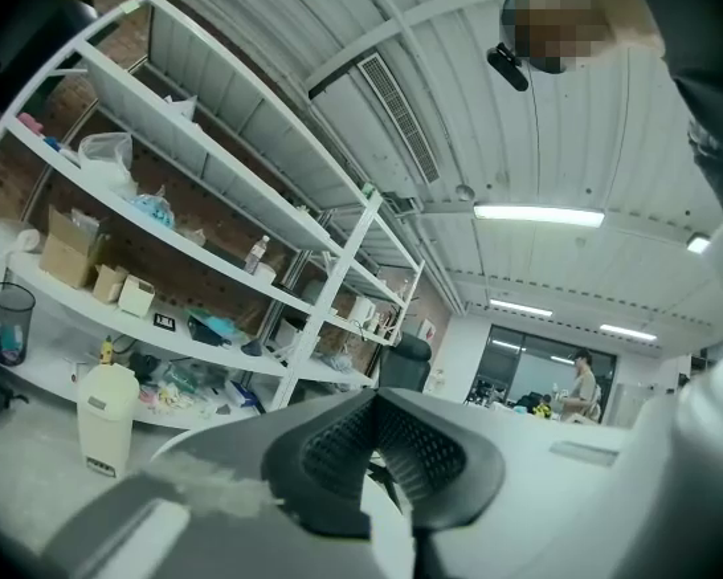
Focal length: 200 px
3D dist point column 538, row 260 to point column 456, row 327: 9.0 feet.
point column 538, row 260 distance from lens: 7.1 feet.
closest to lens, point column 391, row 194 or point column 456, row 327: Point column 391, row 194.
